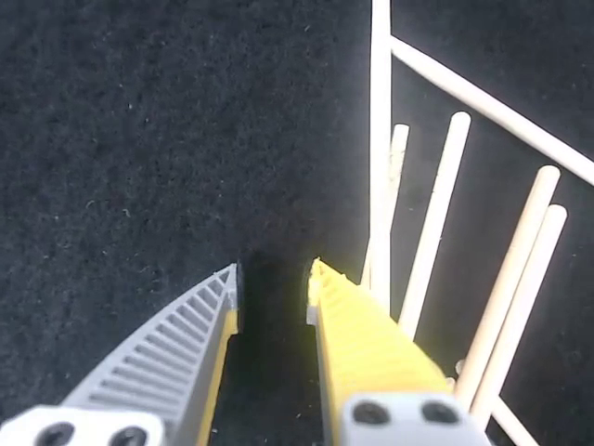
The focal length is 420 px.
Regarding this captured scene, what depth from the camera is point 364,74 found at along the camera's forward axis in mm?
131

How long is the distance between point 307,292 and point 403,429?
0.059 meters

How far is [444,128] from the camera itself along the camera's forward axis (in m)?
0.133

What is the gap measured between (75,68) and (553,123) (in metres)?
0.148

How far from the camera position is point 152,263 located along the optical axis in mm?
125

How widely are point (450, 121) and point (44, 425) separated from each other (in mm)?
129

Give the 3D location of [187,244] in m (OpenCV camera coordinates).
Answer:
(-0.029, 0.008, 0.126)

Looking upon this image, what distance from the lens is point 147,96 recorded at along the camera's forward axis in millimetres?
125

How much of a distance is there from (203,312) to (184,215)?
34 mm

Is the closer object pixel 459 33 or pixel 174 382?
pixel 174 382

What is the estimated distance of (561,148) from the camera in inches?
5.14

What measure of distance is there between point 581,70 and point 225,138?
0.118 meters

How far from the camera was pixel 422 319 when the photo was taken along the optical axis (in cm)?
13.3

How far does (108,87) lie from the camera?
0.407 feet

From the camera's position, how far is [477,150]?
134 millimetres

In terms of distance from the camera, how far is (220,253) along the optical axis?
0.415 feet

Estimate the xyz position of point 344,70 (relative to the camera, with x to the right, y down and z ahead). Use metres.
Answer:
(0.018, -0.045, 0.130)

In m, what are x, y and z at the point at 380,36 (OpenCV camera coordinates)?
(0.029, -0.056, 0.131)

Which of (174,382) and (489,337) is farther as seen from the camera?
(489,337)

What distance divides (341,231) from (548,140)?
0.070m

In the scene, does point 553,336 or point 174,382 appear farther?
point 553,336
